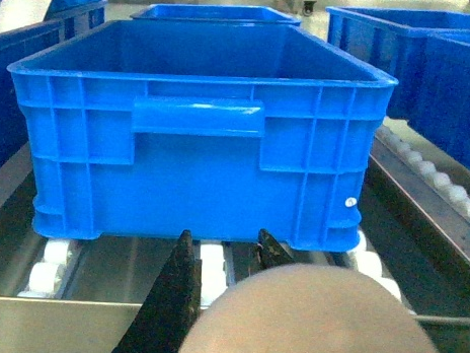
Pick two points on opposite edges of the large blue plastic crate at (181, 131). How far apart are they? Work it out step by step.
True size ≈ 28.4 cm
Opposite edges: (28, 124), (371, 140)
Apparent size = √((371 − 28)² + (140 − 124)²) = 343 px
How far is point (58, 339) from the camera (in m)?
0.32
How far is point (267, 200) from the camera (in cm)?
36.0
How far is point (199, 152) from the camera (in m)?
0.34
